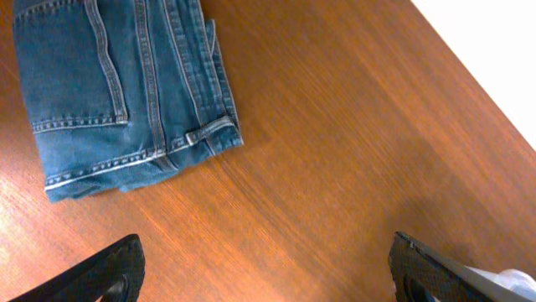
gap fingertips the blue jeans located at (127, 95): 27cm
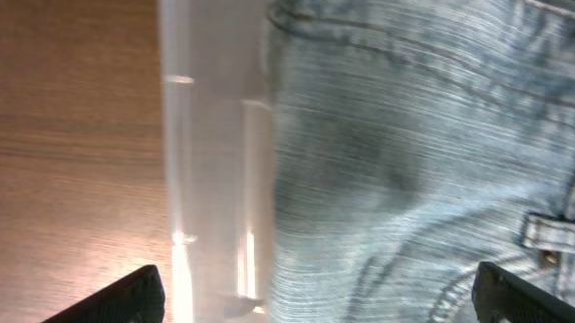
gap fingertips the jeans located at (457, 88): 16cm
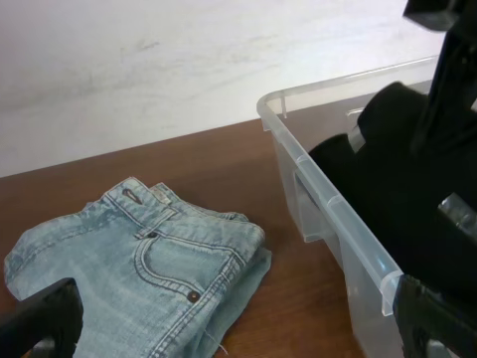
gap fingertips the container located at (309, 112): 28cm
